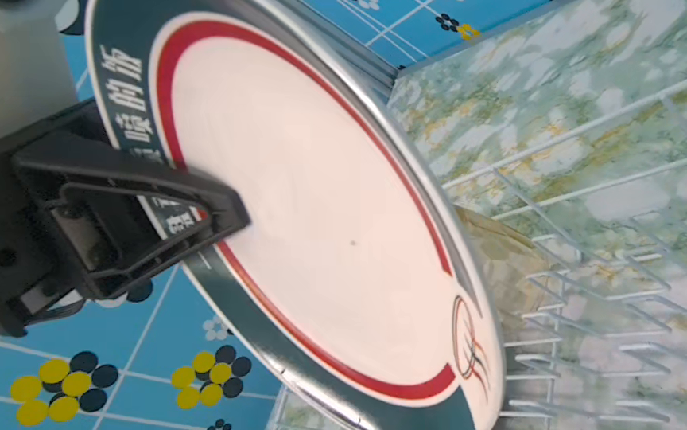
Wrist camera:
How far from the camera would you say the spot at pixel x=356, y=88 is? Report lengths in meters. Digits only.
0.136

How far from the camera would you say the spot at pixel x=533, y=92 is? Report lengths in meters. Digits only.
0.562

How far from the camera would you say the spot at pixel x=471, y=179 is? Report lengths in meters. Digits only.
0.606

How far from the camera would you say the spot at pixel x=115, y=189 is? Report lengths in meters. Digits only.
0.249

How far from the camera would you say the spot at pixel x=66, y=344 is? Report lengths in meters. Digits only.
0.839

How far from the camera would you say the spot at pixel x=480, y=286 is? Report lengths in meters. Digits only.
0.137

